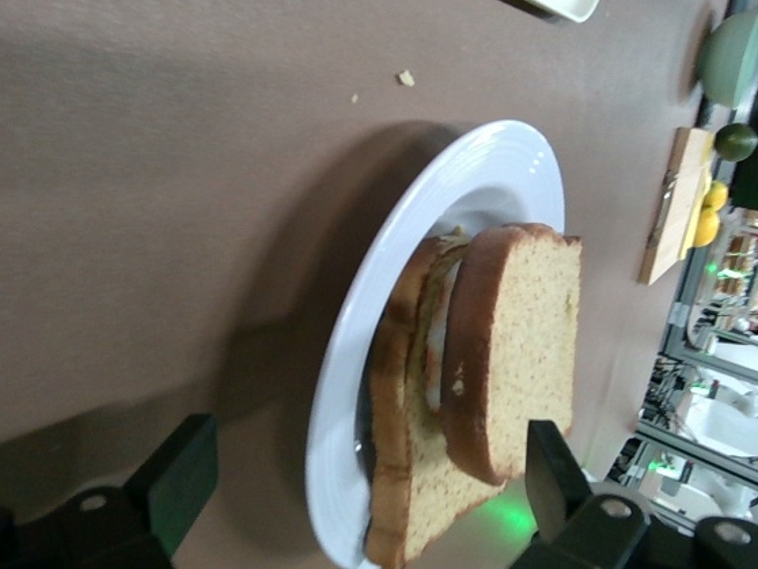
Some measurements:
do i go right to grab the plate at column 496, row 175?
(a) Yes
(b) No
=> a
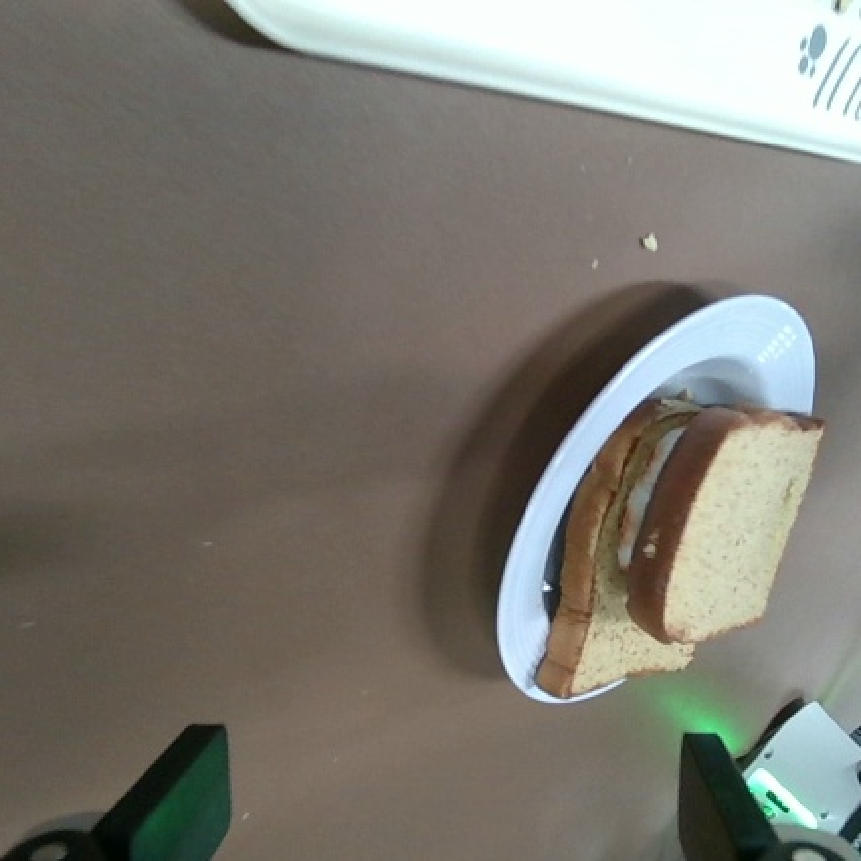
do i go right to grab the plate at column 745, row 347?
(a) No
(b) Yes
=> b
